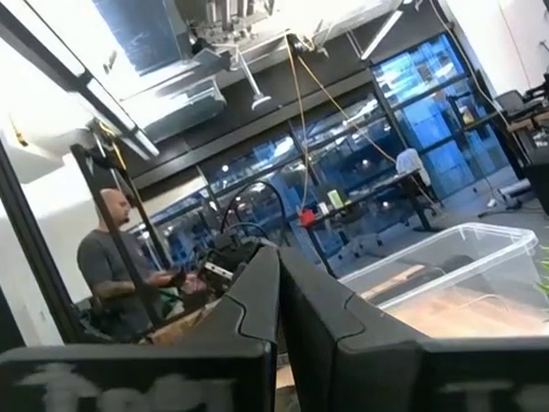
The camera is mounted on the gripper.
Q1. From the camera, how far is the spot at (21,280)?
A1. 3.23 meters.

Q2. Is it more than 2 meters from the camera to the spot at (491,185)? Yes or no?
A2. Yes.

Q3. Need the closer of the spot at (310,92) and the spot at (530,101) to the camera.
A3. The spot at (530,101).

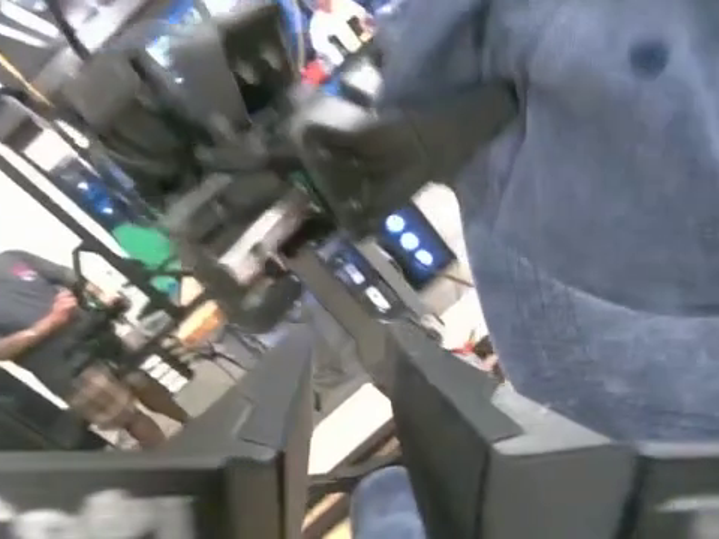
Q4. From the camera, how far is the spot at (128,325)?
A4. 1.75 meters.

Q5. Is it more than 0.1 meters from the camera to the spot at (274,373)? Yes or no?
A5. No.

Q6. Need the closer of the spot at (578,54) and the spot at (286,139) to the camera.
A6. The spot at (578,54).

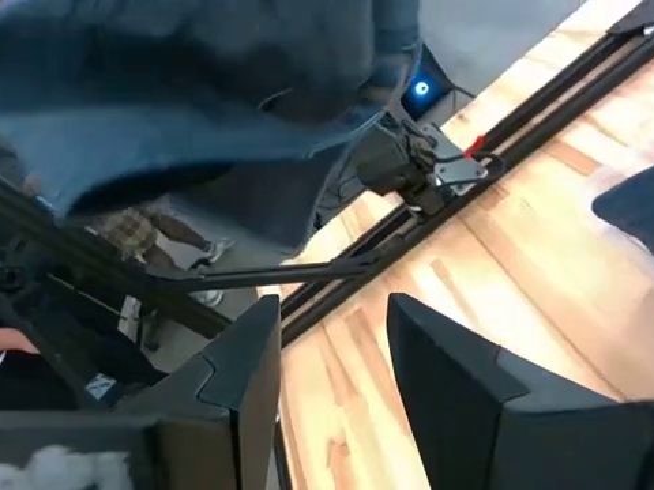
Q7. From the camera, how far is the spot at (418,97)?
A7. 2.21 meters.

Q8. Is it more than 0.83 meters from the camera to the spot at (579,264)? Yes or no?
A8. No.

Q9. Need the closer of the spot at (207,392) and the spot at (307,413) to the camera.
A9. The spot at (207,392).

